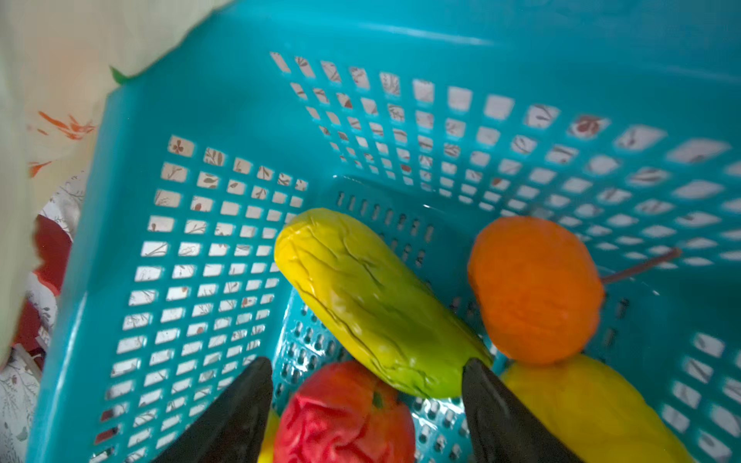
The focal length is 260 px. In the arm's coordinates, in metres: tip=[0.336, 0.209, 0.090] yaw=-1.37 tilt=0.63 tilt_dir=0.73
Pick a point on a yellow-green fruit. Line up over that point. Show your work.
Yellow-green fruit: pixel (373, 305)
Where the gripper would land: (384, 345)
Offset right in the picture ≈ -0.006 m
Offset up in the picture ≈ 0.016 m
Picture right, in the arm's axes = (cos(yaw), sin(yaw)) = (cos(-1.37), sin(-1.37)) = (0.199, -0.980)
Picture up, in the arm's axes = (-sin(yaw), cos(yaw)) = (0.980, 0.199)
Move = offset right * picture right + offset up * picture up = -0.006 * (0.199, -0.980) + 0.016 * (0.980, 0.199) = (0.014, 0.009) m
Goal = tip + move = (0.336, 0.209) + (0.014, 0.009) = (0.350, 0.218) m
Distance to move = sqrt(0.014^2 + 0.009^2) = 0.017 m
Lined up before moving (within 0.02 m)? 0.017 < 0.02, so yes
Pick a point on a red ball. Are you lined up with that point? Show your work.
Red ball: pixel (344, 413)
Where the gripper would land: (384, 345)
Offset right in the picture ≈ -0.018 m
Offset up in the picture ≈ -0.028 m
Picture right, in the arm's axes = (cos(yaw), sin(yaw)) = (cos(-1.37), sin(-1.37)) = (0.199, -0.980)
Picture up, in the arm's axes = (-sin(yaw), cos(yaw)) = (0.980, 0.199)
Move = offset right * picture right + offset up * picture up = -0.018 * (0.199, -0.980) + (-0.028) * (0.980, 0.199) = (-0.031, 0.012) m
Goal = tip + move = (0.336, 0.209) + (-0.031, 0.012) = (0.305, 0.221) m
Distance to move = sqrt((-0.031)^2 + 0.012^2) = 0.033 m
Lined up (within 0.02 m)? 0.033 >= 0.02, so no
